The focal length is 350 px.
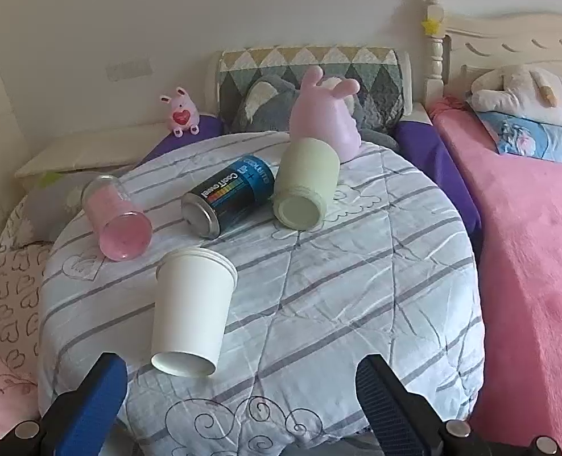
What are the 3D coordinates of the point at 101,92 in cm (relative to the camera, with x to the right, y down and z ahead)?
(-86.5, -70.4, 149.9)

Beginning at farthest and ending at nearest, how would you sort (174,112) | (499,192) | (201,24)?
1. (201,24)
2. (174,112)
3. (499,192)

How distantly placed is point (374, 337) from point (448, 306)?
9.0cm

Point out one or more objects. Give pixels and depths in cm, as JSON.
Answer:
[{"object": "quilt-covered table", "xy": [360, 287], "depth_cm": 32.5}, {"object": "white paper cup", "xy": [193, 313], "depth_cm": 25.4}]

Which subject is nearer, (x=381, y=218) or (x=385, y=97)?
(x=381, y=218)

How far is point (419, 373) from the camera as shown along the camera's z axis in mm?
261

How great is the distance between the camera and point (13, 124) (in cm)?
161.8

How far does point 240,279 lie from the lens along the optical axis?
0.348 metres

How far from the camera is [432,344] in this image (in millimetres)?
277

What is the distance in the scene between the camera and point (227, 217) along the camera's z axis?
394 mm

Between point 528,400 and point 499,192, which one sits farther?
point 499,192

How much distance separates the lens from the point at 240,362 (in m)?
0.268

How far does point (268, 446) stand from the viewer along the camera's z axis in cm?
23.6

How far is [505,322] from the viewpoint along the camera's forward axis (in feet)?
1.710

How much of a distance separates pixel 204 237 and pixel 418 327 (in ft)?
0.837

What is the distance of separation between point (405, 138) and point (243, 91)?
0.582 m

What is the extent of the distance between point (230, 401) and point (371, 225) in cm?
25.6

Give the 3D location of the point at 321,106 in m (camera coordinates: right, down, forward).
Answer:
(0.063, -0.181, 0.498)
